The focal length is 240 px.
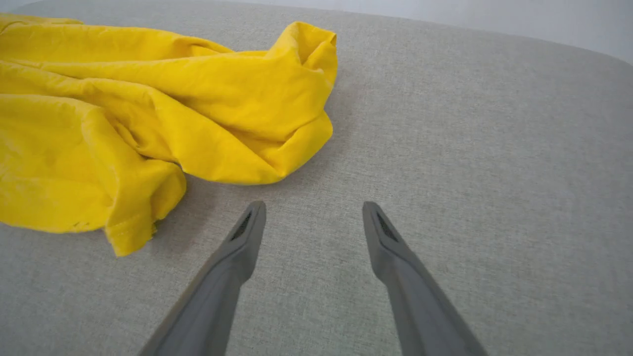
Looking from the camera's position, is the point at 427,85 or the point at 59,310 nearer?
the point at 59,310

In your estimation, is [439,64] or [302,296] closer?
[302,296]

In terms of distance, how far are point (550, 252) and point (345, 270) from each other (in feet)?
0.45

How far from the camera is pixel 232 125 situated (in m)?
0.17

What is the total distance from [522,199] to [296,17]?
31.4 cm

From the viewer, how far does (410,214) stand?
167 mm

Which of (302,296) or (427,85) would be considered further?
(427,85)

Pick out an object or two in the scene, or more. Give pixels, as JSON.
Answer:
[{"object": "garment", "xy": [149, 113]}]

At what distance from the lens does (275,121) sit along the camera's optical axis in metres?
0.17

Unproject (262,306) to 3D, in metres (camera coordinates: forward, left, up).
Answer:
(0.147, 0.032, -0.078)

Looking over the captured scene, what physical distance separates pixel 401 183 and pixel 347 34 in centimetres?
20.3

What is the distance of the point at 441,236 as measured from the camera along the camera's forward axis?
0.16 meters

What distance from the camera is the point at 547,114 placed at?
214mm

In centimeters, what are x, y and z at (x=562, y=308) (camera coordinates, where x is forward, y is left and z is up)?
(13.9, -15.0, -7.9)

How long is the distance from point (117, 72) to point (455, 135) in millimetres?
261

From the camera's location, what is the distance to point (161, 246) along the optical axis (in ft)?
0.54

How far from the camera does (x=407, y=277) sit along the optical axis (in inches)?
2.80

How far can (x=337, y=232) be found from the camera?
0.539ft
